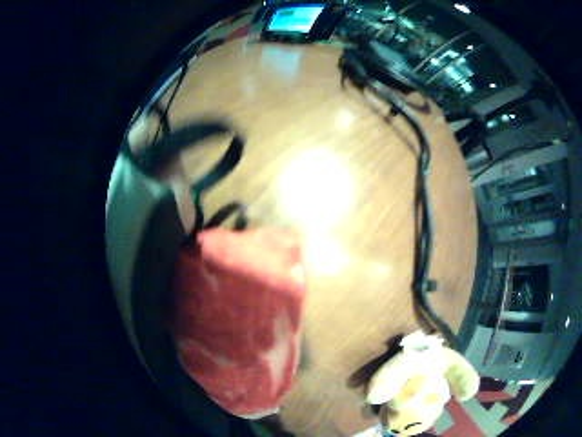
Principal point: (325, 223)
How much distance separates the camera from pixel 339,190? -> Around 67 millimetres.
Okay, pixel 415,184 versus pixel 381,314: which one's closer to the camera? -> Pixel 381,314.
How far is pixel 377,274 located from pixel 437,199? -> Around 82 millimetres.
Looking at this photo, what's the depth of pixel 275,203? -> Around 57 millimetres.
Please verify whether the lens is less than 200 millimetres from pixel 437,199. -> Yes.
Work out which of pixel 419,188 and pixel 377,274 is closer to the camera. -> Pixel 377,274.
